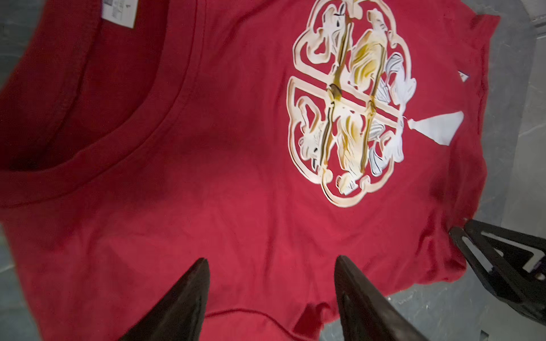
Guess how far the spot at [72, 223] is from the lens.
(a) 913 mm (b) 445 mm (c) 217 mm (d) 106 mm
(d) 106 mm
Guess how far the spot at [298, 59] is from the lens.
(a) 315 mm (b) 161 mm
(b) 161 mm
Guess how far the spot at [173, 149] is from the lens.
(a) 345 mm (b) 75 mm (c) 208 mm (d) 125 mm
(d) 125 mm
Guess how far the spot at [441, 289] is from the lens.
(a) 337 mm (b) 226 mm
(a) 337 mm
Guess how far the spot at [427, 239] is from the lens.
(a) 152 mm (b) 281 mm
(b) 281 mm
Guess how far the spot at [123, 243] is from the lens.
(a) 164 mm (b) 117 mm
(b) 117 mm
